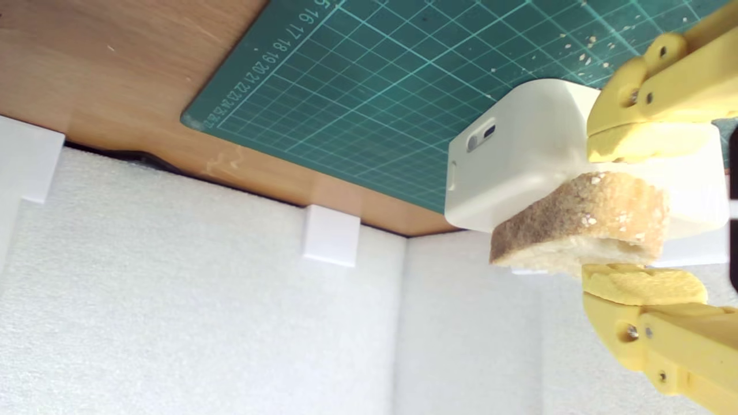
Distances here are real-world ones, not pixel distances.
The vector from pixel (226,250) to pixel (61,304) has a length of 151 mm.
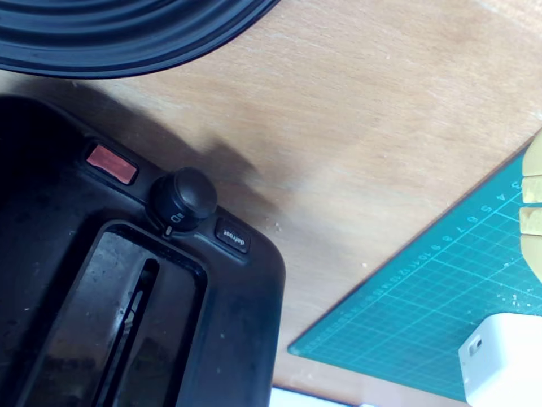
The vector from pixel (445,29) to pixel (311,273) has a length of 252 mm.
